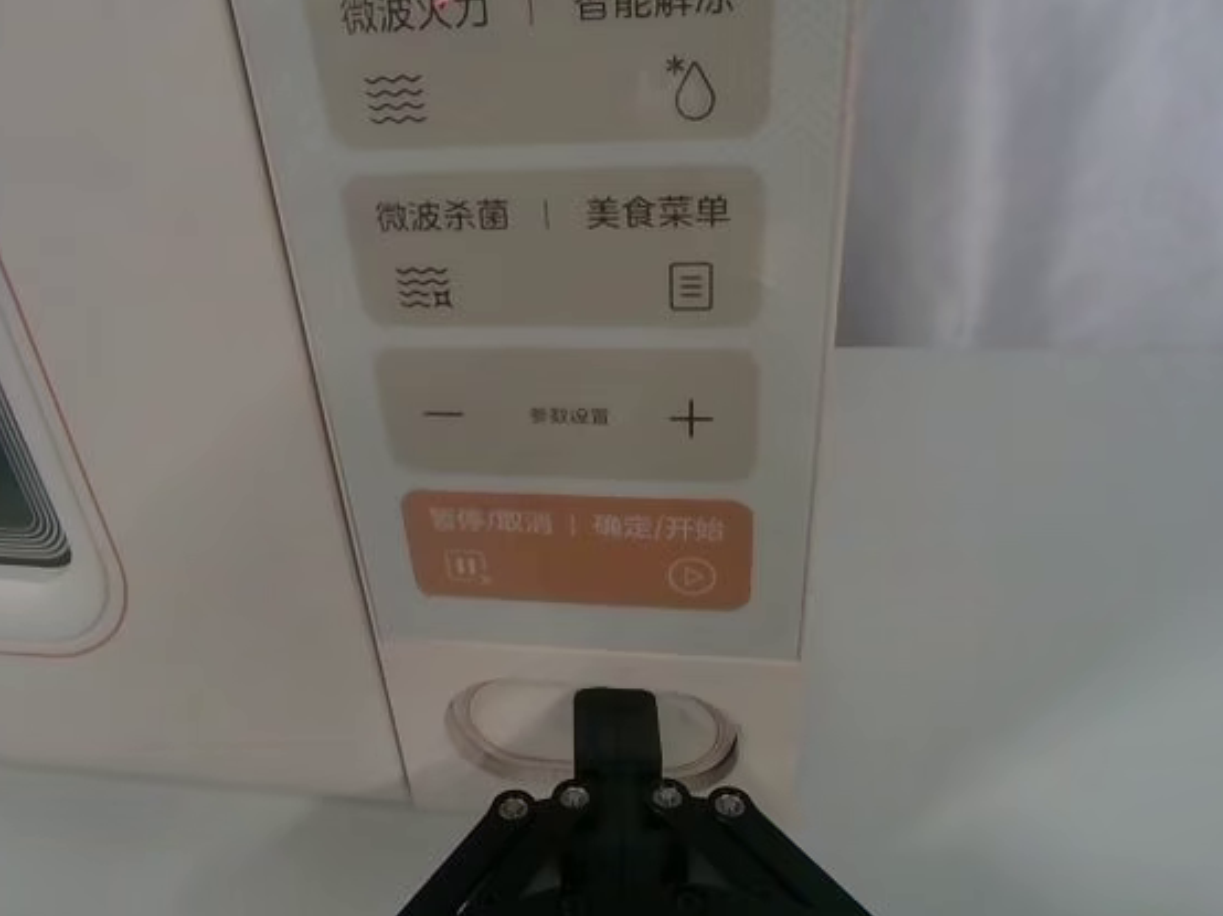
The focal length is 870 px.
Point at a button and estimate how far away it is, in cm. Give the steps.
Pixel: (500, 411)
Edges: (382, 412), (755, 416)
Span in pixels = √((755 − 382)² + (416 − 412)²) = 373 px
Real span ≈ 5.9 cm
Depth = focal length × real span / span in pixels = 870 × 5.9 / 373 = 13.8 cm
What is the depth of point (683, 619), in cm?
15.2
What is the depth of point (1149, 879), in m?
0.181
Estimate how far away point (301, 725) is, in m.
0.184
